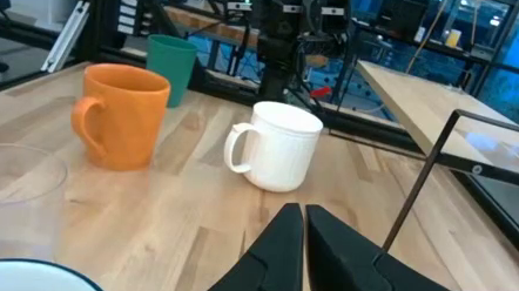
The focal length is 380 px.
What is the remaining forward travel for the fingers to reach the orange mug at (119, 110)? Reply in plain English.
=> Close to 10.7 inches.
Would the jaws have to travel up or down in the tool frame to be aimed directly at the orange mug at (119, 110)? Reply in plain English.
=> Move down.
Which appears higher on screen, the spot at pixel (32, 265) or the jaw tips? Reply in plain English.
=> In the picture, the jaw tips appear higher than the spot at pixel (32, 265).
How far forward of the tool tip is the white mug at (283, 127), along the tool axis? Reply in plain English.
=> That'd be 12.1 inches.
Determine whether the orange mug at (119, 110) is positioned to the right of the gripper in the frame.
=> no
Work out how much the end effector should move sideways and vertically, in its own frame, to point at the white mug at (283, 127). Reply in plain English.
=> Move 0.1 inches left and 2.6 inches down.
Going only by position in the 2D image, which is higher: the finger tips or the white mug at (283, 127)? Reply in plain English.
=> In the 2D image, the white mug at (283, 127) appears higher than the finger tips.
